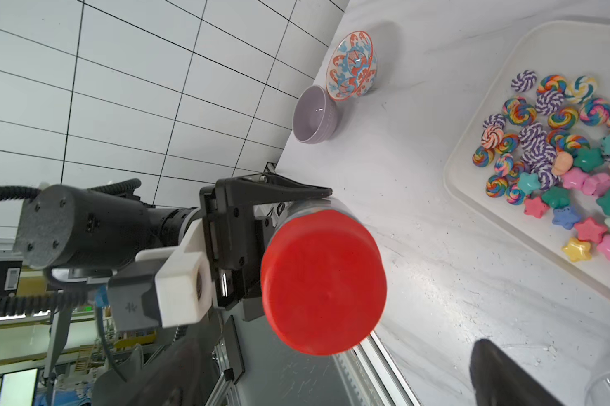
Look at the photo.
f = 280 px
fingertips to the white tray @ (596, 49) under 240 millimetres? (yes/no) no
Quick one: fingertip distance to the red lid? No need to be exact. Reply in plain English. The gap from the gripper tips to the red lid is around 44 millimetres.
